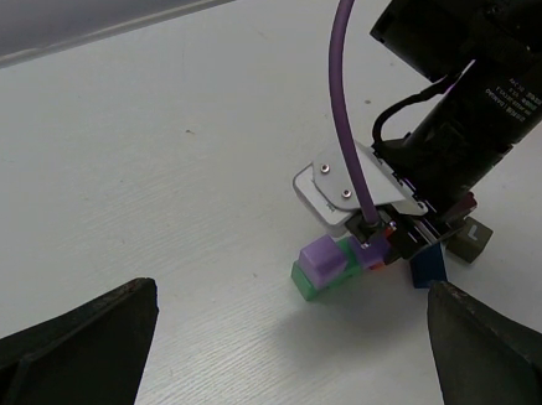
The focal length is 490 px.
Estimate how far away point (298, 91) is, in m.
0.56
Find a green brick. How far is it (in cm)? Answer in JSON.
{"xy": [316, 287], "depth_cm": 41.6}
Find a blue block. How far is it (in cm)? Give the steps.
Position in the image: (428, 266)
Edge pixels: (409, 269), (444, 263)
Apparent size = √((444 − 409)² + (269 − 263)²) = 36 px
True size ≈ 3.3 cm
Distance from the camera = focal length × true size ÷ apparent size = 490 × 3.3 ÷ 36 = 44.9 cm
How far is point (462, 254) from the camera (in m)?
0.48
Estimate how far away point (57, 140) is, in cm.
49.4
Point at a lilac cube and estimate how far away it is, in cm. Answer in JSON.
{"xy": [323, 259], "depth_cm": 40.1}
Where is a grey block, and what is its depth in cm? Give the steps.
Position in the image: (474, 240)
Edge pixels: (458, 256), (480, 223)
Apparent size = √((480 − 458)² + (256 − 223)²) = 40 px
True size ≈ 3.8 cm
Distance from the camera = focal length × true size ÷ apparent size = 490 × 3.8 ÷ 40 = 46.5 cm
